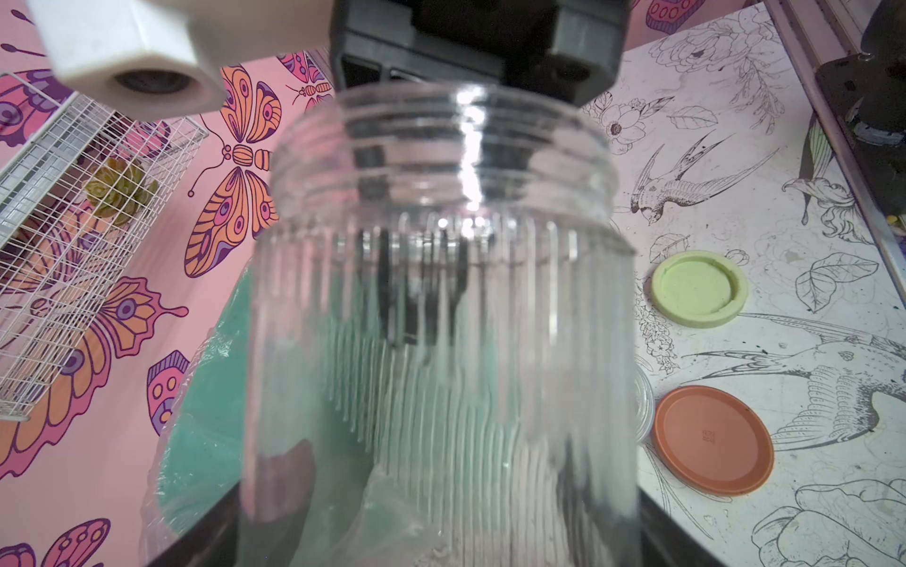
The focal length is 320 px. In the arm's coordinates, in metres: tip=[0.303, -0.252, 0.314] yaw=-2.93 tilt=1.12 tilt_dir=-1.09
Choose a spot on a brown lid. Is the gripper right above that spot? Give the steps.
Brown lid: pixel (712, 438)
Spot straight below the gripper: (587, 487)
Gap right in the image ~ 0.114 m
Gap up in the image ~ 0.032 m
Image right, in the arm's axes = (cos(yaw), sin(yaw)) = (cos(-2.93), sin(-2.93)) = (-0.978, -0.210)
Image up, in the arm's axes = (-sin(yaw), cos(yaw)) = (0.210, -0.978)
Move = gap right * image right + gap up * image up = 0.114 * (-0.978, -0.210) + 0.032 * (0.210, -0.978) = (-0.105, -0.055) m
New position = tip + move = (0.303, -0.252) + (-0.105, -0.055) = (0.198, -0.307) m
Length of the move = sqrt((-0.105)**2 + (-0.055)**2) = 0.119 m
Lined up (within 0.02 m)? 0.119 >= 0.02, so no
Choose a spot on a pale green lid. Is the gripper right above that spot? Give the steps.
Pale green lid: pixel (700, 286)
Spot straight below the gripper: (587, 487)
Gap right in the image ~ 0.158 m
Gap up in the image ~ 0.170 m
Image right, in the arm's axes = (cos(yaw), sin(yaw)) = (cos(-2.93), sin(-2.93)) = (-0.978, -0.210)
Image up, in the arm's axes = (-sin(yaw), cos(yaw)) = (0.210, -0.978)
Move = gap right * image right + gap up * image up = 0.158 * (-0.978, -0.210) + 0.170 * (0.210, -0.978) = (-0.119, -0.199) m
New position = tip + move = (0.303, -0.252) + (-0.119, -0.199) = (0.184, -0.451) m
Length of the move = sqrt((-0.119)**2 + (-0.199)**2) = 0.232 m
Lined up (within 0.02 m)? 0.232 >= 0.02, so no
